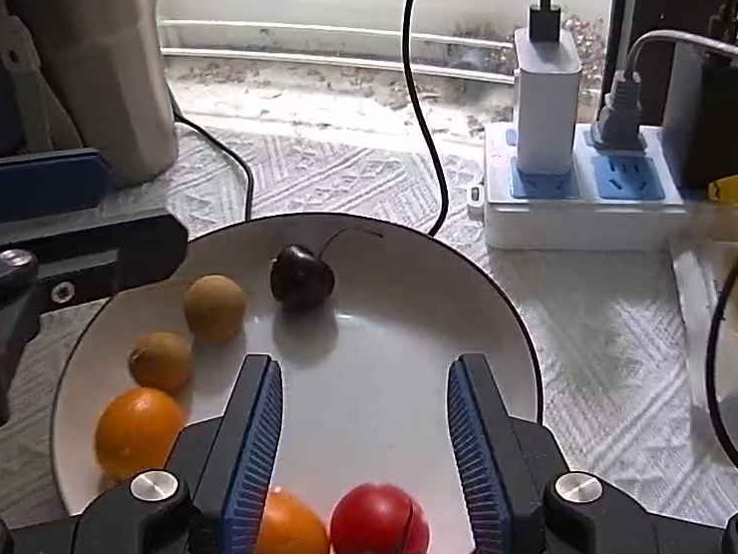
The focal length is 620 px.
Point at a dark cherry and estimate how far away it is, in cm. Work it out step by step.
Position in the image: (300, 277)
Edge pixels: (280, 304), (342, 228)
Size in the image = sqrt((342 - 280)**2 + (304 - 228)**2) = 98 px
Actual size ~ 4.3 cm
Depth = focal length * actual size / size in the image = 620 * 4.3 / 98 = 27.2 cm
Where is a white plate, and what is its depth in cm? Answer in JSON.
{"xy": [511, 336], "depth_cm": 21.7}
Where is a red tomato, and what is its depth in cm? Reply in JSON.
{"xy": [379, 523], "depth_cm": 16.2}
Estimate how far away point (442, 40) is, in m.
1.744
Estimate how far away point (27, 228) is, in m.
0.123
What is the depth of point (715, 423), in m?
0.178
